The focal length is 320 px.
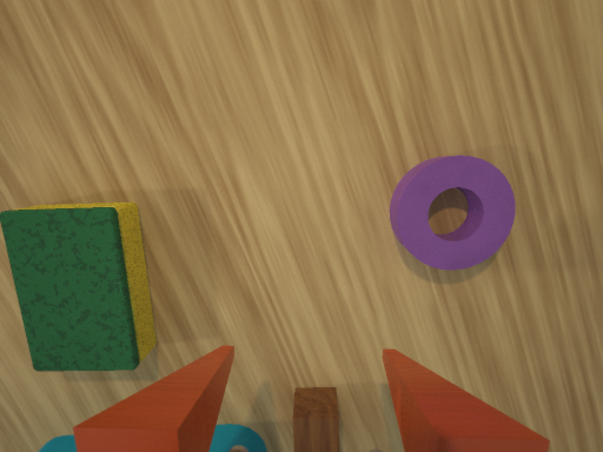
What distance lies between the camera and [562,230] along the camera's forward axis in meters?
0.20

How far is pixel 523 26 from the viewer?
7.20 inches

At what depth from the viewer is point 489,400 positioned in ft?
0.76

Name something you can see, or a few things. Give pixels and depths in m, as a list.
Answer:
- block (316,419): 0.205 m
- sponge (81,285): 0.191 m

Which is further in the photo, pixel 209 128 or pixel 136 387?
pixel 136 387

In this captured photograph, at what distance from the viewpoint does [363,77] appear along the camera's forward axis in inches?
7.51

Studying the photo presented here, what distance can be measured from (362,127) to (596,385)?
24.5 cm

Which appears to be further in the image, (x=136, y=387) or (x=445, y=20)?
(x=136, y=387)

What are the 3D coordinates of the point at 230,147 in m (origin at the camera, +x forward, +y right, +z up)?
(0.201, -0.045, 0.049)

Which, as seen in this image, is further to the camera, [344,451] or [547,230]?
[344,451]

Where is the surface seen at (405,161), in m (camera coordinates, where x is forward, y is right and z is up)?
(0.200, 0.065, 0.040)

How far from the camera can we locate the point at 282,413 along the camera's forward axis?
239 millimetres

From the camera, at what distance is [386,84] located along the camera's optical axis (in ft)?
0.63

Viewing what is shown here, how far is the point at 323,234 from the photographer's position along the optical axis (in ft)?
0.69

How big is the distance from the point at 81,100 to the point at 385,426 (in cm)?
30.4

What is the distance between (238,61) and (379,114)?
0.09 meters

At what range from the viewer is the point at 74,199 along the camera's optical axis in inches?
8.32

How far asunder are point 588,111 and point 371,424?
0.25 meters
